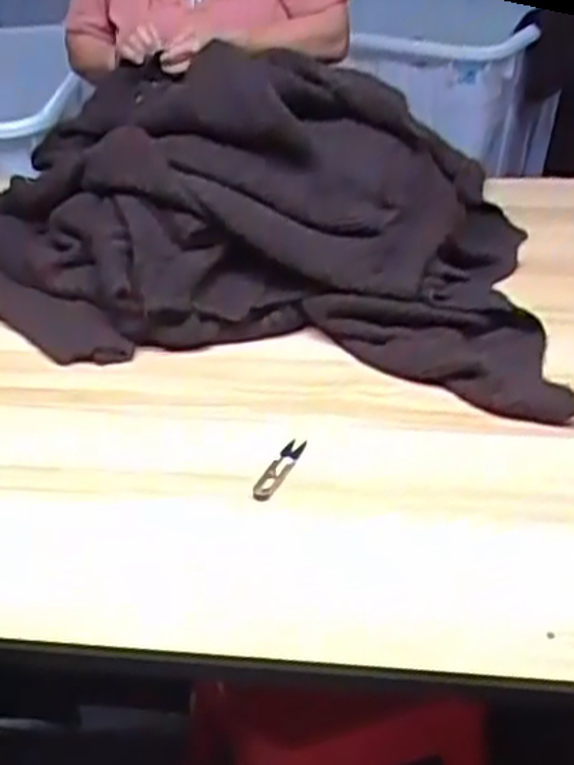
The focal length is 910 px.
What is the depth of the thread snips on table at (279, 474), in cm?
96.0
